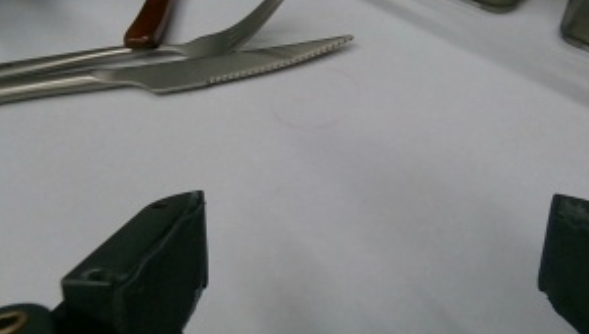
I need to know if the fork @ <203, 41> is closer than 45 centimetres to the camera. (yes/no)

yes

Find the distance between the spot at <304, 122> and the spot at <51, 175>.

around 10.9 centimetres

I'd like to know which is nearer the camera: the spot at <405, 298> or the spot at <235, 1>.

the spot at <405, 298>

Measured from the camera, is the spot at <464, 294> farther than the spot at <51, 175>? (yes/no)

no

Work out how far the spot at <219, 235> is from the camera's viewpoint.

around 15.6 centimetres

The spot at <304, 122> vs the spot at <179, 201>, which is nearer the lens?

the spot at <179, 201>

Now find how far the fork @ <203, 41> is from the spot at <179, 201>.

around 16.2 centimetres

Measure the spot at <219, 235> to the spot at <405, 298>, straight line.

around 6.7 centimetres

